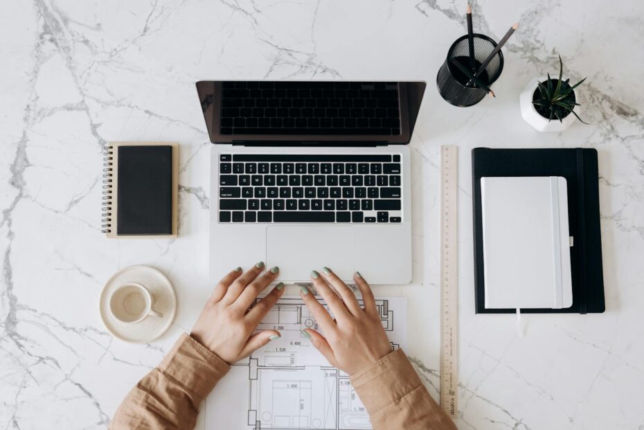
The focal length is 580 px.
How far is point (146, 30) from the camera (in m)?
0.915
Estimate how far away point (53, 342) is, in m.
0.883
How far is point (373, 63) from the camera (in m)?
0.912
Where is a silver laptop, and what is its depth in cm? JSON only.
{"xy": [311, 176], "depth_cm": 87.4}
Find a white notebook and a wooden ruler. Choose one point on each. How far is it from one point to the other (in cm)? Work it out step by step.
White notebook: pixel (526, 243), depth ≈ 86.1 cm
Wooden ruler: pixel (449, 280), depth ≈ 88.7 cm
Difference in the image plane ≈ 12.5 cm
Depth difference = 88.7 − 86.1 = 2.6 cm
Distance = √(difference in the image plane² + depth difference²) = √(12.5² + 2.6²) = 12.8 cm
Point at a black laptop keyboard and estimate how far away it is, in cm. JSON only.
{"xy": [310, 188], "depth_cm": 87.3}
